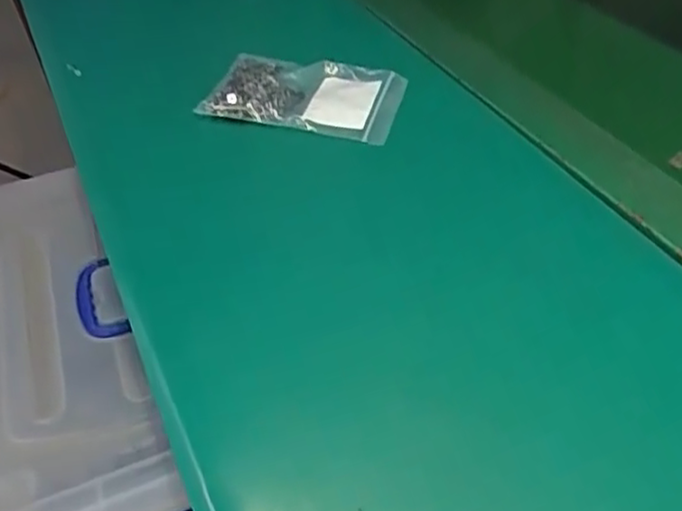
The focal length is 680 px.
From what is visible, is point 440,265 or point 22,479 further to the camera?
point 22,479

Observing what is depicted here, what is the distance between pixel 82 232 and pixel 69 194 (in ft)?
0.229

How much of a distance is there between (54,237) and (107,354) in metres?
0.309

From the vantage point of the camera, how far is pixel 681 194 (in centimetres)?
41.6

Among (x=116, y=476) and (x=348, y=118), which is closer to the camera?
(x=348, y=118)

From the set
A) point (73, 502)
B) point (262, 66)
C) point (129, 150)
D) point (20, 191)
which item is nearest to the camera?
point (262, 66)

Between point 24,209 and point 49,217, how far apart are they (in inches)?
1.63

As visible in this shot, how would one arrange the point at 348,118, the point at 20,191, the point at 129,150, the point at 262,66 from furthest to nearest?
1. the point at 20,191
2. the point at 129,150
3. the point at 262,66
4. the point at 348,118

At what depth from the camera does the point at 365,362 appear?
0.741 m

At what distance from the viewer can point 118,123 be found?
2.923 ft

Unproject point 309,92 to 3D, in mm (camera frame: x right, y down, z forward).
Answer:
(-26, -134, 559)

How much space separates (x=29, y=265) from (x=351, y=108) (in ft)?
2.348

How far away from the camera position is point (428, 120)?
516 millimetres

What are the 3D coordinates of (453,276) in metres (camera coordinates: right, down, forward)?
(0.107, 0.020, 0.640)

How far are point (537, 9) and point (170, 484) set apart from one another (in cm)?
86.4

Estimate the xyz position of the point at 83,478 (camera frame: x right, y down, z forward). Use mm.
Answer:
(-268, 233, 724)

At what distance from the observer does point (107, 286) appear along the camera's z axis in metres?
0.916

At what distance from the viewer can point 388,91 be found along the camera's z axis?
559mm

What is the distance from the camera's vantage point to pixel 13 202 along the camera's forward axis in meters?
1.089

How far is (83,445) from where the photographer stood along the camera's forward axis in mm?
763

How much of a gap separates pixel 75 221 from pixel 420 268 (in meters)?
0.640

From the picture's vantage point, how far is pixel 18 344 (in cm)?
103.9

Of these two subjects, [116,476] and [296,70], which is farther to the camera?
[116,476]
